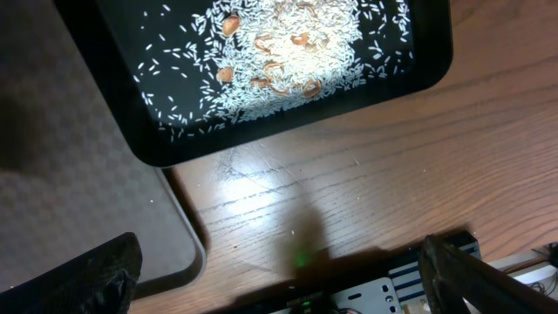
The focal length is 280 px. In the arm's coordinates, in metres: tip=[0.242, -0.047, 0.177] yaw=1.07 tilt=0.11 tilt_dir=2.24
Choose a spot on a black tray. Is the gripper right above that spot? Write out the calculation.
Black tray: pixel (161, 153)
Where the gripper would land: (269, 136)
Error right in the picture ≈ -0.101 m
Error up in the picture ≈ -0.019 m
Picture right, in the arm's axes = (cos(yaw), sin(yaw)) = (cos(1.07), sin(1.07)) = (0.480, 0.877)
Picture up, in the arm's axes = (-sin(yaw), cos(yaw)) = (-0.877, 0.480)
Move = error right × picture right + error up × picture up = -0.101 × (0.480, 0.877) + (-0.019) × (-0.877, 0.480) = (-0.032, -0.098) m
Target = tip + move = (0.242, -0.047) + (-0.032, -0.098) = (0.210, -0.145) m
Distance to move = √((-0.032)² + (-0.098)²) = 0.103 m
Lined up (within 0.02 m)? 0.103 ≥ 0.02, so no
